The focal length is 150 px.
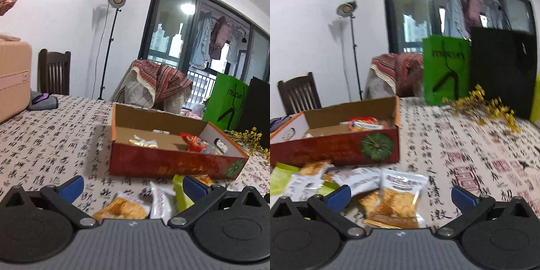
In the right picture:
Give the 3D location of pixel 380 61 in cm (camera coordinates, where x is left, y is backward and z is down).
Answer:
(19.4, -114.0, -59.4)

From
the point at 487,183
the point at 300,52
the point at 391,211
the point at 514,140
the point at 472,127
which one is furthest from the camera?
the point at 300,52

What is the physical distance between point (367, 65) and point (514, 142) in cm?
174.7

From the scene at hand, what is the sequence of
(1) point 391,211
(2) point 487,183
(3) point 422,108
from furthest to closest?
(3) point 422,108, (2) point 487,183, (1) point 391,211

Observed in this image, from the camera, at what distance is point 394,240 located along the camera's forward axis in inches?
1.86

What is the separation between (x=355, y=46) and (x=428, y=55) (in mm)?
1379

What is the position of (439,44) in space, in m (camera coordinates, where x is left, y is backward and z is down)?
(-0.121, -0.463, -0.319)

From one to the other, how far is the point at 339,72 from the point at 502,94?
176.6 centimetres

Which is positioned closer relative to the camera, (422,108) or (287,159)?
(287,159)

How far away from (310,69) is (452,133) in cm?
132.8

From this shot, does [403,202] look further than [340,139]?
No

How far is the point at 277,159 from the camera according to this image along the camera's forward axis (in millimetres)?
258

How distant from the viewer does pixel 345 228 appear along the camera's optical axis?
0.053 metres

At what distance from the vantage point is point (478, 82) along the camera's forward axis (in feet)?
1.642

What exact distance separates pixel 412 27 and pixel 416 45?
28.8cm

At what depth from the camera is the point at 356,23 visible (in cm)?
139.4

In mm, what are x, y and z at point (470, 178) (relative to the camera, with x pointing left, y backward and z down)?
(-105, -223, 68)

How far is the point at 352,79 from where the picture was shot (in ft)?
5.560

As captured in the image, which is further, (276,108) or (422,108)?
(276,108)

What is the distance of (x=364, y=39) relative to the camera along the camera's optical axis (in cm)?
152.7

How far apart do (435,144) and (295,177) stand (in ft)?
0.902

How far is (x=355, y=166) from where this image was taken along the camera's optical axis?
0.270m

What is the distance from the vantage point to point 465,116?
0.454 m
